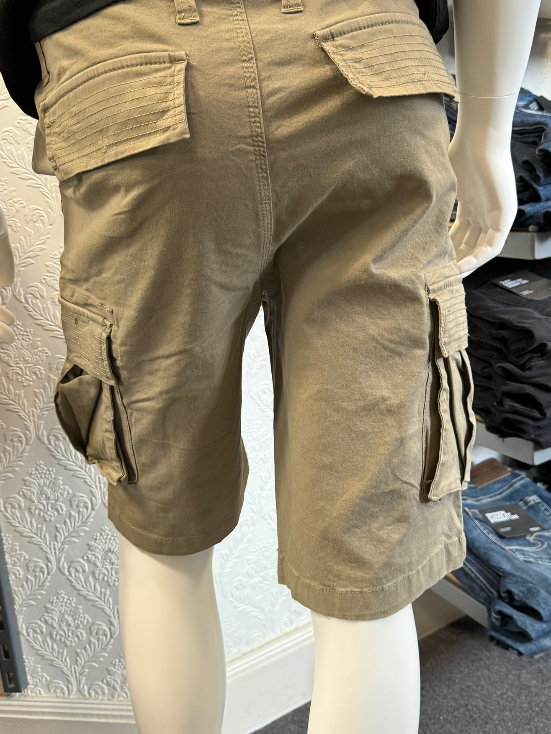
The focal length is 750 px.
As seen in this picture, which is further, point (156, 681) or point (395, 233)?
point (156, 681)

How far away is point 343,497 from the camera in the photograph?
0.61 m

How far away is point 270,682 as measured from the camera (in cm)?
142

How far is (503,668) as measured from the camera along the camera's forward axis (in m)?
1.49

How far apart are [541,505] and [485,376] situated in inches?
17.0

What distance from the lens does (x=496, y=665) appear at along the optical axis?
1.50m

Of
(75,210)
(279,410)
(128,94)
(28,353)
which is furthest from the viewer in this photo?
(28,353)

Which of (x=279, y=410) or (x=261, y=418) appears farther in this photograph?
(x=261, y=418)

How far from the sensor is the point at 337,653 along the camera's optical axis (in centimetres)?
65

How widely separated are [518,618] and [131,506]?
34.0 inches

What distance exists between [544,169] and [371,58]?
711mm

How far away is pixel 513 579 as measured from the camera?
135 cm

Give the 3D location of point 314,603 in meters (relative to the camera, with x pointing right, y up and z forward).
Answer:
(0.03, -0.20, 0.65)

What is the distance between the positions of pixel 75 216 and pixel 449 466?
1.22ft

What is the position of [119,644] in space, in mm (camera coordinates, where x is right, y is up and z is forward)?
(-264, -470, 1320)

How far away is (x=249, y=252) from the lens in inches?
23.0

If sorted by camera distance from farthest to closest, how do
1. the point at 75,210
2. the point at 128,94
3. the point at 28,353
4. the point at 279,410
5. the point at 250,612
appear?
the point at 250,612
the point at 28,353
the point at 279,410
the point at 75,210
the point at 128,94

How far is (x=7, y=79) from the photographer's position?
658 mm

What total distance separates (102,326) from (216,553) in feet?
2.59

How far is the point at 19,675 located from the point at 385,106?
1.17 m

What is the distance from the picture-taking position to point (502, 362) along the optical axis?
4.10 ft

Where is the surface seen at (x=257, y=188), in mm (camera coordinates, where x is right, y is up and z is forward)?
(-13, 132, 551)

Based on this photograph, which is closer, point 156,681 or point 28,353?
point 156,681
